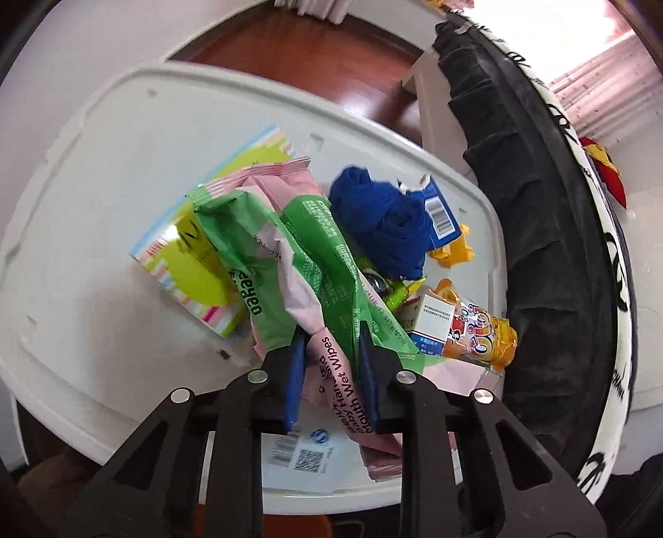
Question: Tell me the distance from the viewpoint to the crumpled green-and-pink wet wipes pack seen at column 306, row 248.
Answer: Around 4.6 inches

Question: How far off is the striped packet seen at column 186, row 257 from whoever took this picture?
Answer: Around 5.2 inches

Question: What is the distance between the camera and the blue crumpled bag seen at column 381, row 215?
Answer: Around 7.5 inches

Question: How far from the camera would you say the spot at column 171, row 151 is?
Answer: Around 7.8 inches

Question: Please compute the straight-line distance between the striped packet seen at column 186, row 257 and the crumpled green-and-pink wet wipes pack seen at column 306, row 248.
Answer: Around 3.0 inches

